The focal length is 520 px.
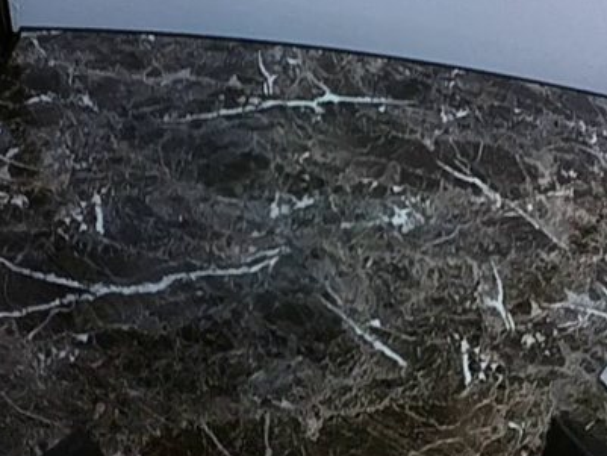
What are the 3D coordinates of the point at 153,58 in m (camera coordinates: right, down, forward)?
(-0.162, -0.180, 0.521)

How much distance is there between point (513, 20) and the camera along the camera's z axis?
614mm

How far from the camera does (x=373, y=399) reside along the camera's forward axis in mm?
367

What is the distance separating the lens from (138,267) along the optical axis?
0.385 metres

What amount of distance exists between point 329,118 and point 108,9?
0.290 metres

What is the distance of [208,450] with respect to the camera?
320mm

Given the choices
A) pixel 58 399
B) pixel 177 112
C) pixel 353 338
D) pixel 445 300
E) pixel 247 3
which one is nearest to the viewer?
pixel 58 399

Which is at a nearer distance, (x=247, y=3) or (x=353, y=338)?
(x=353, y=338)

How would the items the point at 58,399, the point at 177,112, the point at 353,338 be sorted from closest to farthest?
the point at 58,399 < the point at 353,338 < the point at 177,112

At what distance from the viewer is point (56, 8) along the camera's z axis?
52.3cm

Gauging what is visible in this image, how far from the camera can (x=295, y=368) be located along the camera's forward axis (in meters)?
0.368

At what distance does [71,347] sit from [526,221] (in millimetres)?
437

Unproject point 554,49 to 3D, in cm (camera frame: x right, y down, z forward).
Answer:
(36.5, -25.3, 66.0)

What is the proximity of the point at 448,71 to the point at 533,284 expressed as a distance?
1.008ft

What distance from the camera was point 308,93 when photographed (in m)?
0.542

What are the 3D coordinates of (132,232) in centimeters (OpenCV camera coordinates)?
(-13.6, 0.5, 40.0)

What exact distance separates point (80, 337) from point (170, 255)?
0.096 metres

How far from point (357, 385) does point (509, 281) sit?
0.610 feet

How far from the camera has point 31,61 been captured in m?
0.481

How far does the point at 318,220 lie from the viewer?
0.449m

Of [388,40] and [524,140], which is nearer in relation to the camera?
[524,140]

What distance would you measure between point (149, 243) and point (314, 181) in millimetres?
161
